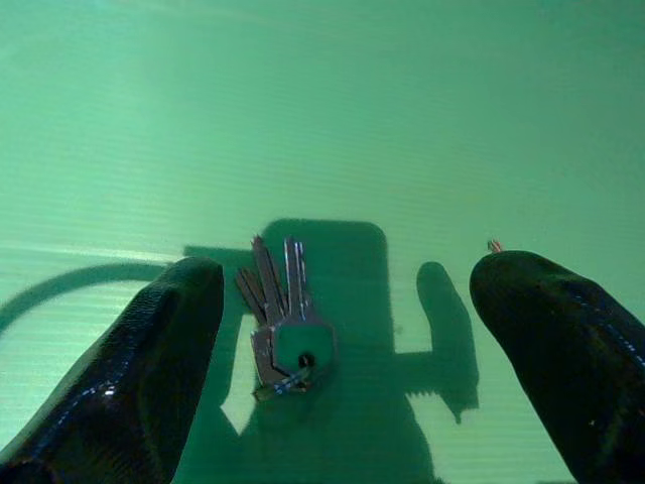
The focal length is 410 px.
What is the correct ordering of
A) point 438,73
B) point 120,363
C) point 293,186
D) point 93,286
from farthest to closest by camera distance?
point 438,73 > point 293,186 > point 93,286 > point 120,363

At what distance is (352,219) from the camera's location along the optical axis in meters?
0.149

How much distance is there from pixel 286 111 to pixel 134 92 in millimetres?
55

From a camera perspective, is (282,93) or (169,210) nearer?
(169,210)

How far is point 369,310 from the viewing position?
140 millimetres

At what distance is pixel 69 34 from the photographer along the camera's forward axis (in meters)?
0.145

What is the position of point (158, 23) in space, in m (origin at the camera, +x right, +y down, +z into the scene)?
(-0.064, -0.085, 0.155)

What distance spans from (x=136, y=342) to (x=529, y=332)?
7.2 centimetres

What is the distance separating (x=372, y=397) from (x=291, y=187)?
0.251 ft

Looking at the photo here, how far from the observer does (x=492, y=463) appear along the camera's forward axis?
0.132 metres

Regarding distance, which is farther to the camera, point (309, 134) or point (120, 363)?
point (309, 134)

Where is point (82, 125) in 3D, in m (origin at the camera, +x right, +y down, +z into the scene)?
(-0.082, -0.040, 0.136)

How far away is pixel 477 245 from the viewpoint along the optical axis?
158 millimetres

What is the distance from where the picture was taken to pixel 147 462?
6.4cm

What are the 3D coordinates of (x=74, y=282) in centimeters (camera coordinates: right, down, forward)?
(-7.5, 1.2, 12.1)

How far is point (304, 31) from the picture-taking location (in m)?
0.171

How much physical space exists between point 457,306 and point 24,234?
5.67 inches

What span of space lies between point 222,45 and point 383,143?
75 mm

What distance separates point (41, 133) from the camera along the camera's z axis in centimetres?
13.2

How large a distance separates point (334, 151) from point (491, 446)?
0.381ft

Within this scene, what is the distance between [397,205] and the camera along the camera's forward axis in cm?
15.5

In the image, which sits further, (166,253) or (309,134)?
(309,134)

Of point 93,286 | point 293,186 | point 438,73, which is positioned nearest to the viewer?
point 93,286
